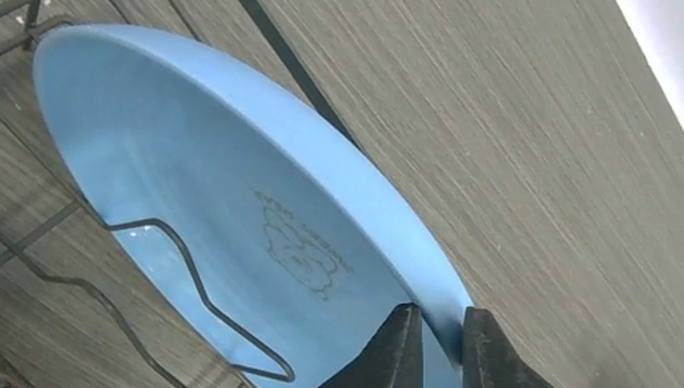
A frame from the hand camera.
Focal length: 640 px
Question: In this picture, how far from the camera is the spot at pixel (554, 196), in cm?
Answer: 47.5 centimetres.

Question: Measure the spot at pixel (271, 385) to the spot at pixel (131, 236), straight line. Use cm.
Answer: Roughly 8.3 centimetres.

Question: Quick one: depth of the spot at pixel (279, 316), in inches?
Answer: It's roughly 9.9 inches from the lens.

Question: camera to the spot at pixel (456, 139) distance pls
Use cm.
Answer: The depth is 42.5 centimetres.

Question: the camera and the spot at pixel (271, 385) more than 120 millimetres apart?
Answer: Yes

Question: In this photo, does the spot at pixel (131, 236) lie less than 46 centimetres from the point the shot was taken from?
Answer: Yes

